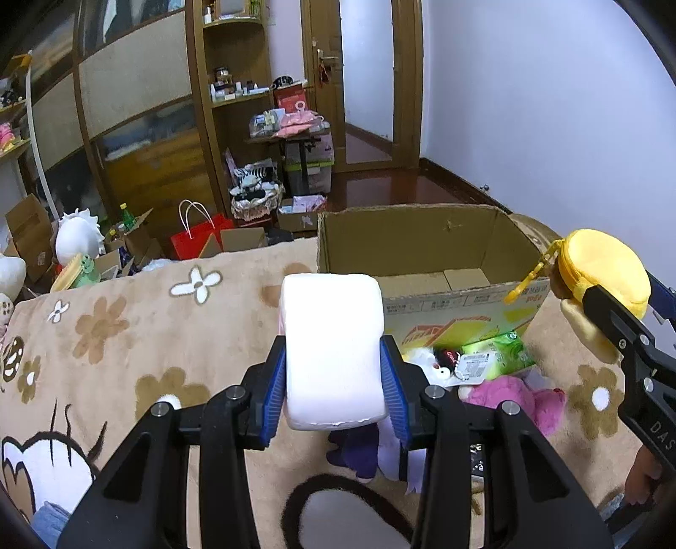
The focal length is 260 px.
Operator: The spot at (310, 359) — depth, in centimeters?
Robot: I'd say 10.4 cm.
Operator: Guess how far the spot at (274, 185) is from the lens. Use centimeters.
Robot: 126.1 cm from the camera.
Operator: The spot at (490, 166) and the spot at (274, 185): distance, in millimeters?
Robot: Around 1307 mm.
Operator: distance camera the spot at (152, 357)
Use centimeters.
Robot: 27.7 cm or so.
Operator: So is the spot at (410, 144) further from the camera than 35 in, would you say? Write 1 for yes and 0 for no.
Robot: 1
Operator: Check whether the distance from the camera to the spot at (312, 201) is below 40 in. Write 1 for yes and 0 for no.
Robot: 0
